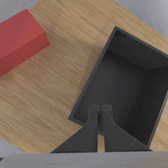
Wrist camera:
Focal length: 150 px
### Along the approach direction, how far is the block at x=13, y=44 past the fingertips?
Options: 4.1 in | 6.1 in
4.1 in

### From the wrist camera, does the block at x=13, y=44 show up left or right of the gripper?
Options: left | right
left

